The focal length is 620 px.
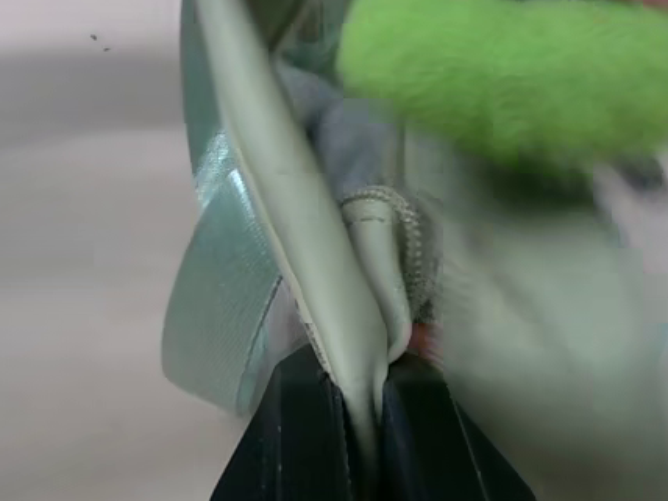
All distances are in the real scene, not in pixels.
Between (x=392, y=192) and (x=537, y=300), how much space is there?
29 mm

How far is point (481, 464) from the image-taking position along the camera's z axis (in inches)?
2.65

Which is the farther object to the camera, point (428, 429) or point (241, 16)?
point (241, 16)

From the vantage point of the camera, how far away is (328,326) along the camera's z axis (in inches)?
3.08

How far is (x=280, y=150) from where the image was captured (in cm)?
9.0

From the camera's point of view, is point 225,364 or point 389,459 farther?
point 225,364

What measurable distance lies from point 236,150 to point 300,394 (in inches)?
1.55

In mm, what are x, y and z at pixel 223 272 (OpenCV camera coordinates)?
(-20, 4, 110)

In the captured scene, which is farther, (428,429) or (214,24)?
(214,24)

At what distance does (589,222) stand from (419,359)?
0.138 ft

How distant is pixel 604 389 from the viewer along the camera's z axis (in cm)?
10.3

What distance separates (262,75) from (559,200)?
5.1cm

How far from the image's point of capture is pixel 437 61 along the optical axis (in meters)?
0.094

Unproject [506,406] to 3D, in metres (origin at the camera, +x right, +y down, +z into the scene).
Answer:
(0.027, 0.024, 0.096)

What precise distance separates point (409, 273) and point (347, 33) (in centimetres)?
3.7

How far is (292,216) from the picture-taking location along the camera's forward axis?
3.38 inches

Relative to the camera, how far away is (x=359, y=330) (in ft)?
0.257

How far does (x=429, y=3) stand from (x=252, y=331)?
0.198 feet

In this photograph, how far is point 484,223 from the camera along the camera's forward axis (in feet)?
0.340

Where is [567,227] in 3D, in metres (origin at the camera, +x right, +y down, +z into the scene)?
(0.038, -0.004, 0.104)

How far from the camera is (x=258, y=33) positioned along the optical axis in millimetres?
101
